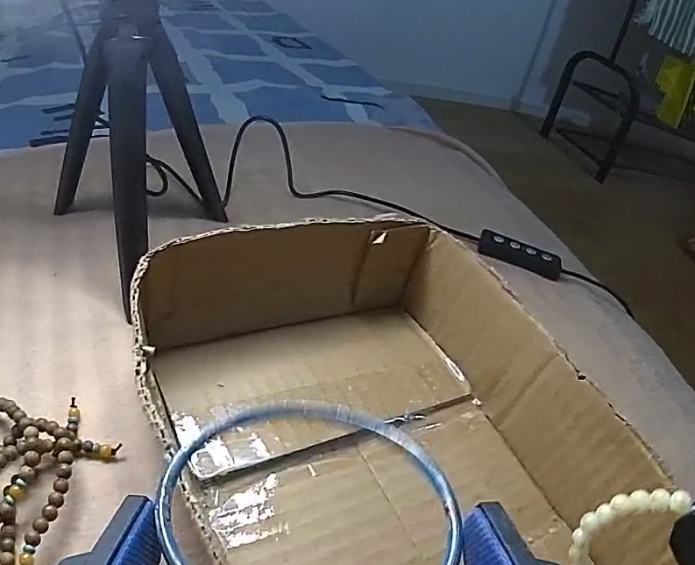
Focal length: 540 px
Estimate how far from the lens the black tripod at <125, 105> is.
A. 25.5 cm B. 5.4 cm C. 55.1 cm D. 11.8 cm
A

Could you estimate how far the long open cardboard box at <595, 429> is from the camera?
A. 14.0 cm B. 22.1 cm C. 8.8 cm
B

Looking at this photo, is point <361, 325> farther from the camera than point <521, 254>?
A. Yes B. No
B

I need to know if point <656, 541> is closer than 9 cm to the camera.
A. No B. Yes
A

